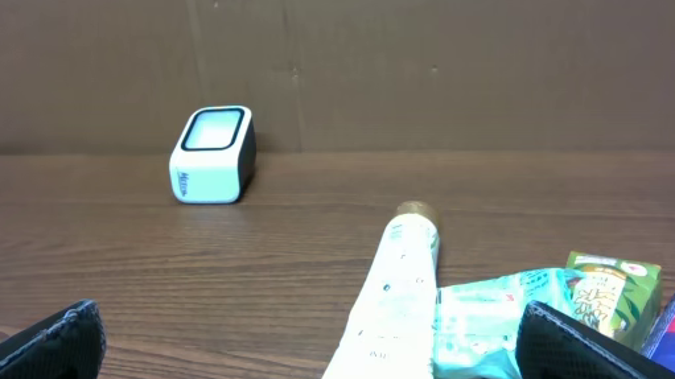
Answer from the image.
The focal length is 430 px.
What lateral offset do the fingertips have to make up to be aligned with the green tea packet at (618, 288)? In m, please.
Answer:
It's 0.193 metres right.
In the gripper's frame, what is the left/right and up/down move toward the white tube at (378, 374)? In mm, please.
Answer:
To center the white tube at (378, 374) on the tool axis, the gripper moves 42 millimetres right and 149 millimetres down.
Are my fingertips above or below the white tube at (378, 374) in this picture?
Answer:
The fingertips appear above the white tube at (378, 374) in the picture.
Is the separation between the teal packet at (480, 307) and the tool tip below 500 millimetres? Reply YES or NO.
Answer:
YES
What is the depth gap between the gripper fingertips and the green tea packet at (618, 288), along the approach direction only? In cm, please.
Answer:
Around 13.8 centimetres forward.
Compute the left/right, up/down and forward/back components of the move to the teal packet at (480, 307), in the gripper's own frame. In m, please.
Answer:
The gripper should go 0.118 metres right, 0.139 metres down and 0.157 metres forward.
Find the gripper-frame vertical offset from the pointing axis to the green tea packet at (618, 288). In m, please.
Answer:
The gripper should go 0.107 metres down.
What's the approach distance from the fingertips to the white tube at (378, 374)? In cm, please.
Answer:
Approximately 11.0 centimetres.
